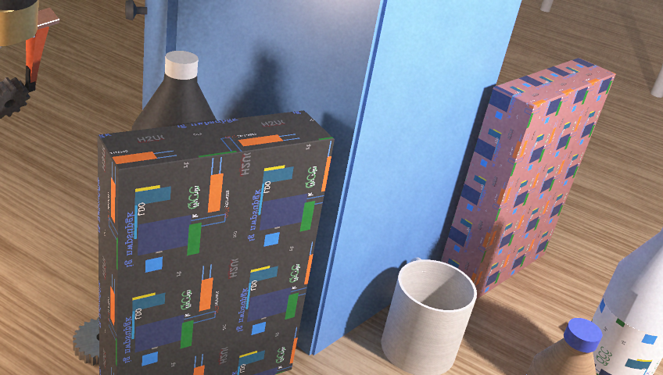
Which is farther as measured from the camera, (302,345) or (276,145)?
(302,345)

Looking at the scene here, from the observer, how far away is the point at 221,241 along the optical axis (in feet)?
2.123

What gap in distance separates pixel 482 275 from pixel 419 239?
0.335 ft

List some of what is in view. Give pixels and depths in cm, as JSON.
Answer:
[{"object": "mug", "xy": [423, 326], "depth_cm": 79.0}]

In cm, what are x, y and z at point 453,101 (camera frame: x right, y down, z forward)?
(13.0, -9.1, 78.8)

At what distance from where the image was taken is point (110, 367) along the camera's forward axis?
68.7cm

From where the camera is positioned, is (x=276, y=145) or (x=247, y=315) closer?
(x=276, y=145)

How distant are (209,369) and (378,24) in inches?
14.67

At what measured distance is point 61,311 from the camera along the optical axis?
2.694 feet

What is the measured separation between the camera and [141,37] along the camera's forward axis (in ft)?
4.904

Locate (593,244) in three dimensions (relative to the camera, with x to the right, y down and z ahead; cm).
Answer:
(39.5, 8.6, 111.2)

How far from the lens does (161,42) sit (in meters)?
0.854

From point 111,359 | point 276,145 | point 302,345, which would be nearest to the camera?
point 276,145

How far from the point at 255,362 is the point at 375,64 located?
333 mm

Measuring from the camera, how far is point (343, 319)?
0.839 meters

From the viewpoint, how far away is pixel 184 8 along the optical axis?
0.784 meters

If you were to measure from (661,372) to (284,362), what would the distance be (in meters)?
0.464

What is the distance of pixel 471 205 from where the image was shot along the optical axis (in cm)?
88.8
